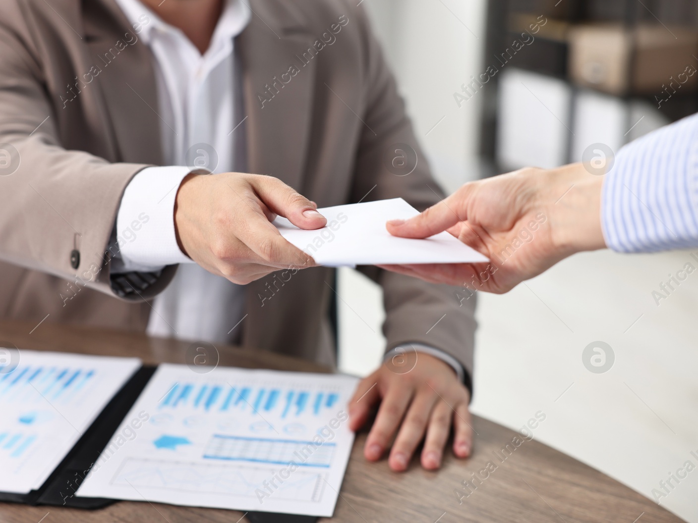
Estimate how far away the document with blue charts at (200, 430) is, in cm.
85.0
